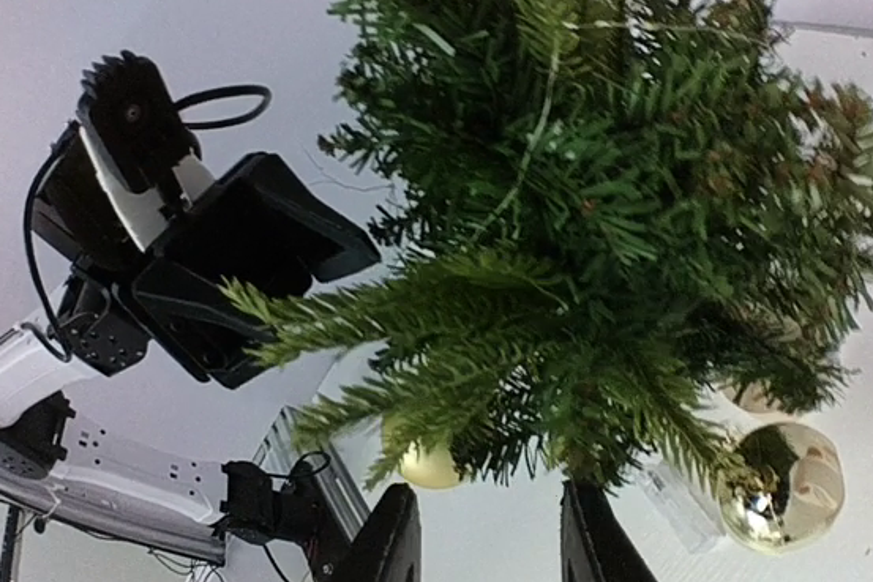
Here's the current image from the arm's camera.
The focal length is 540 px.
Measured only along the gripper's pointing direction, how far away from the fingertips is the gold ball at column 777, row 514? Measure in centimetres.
4.1
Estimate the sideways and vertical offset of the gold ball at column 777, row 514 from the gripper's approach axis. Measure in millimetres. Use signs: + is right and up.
(+109, -83)
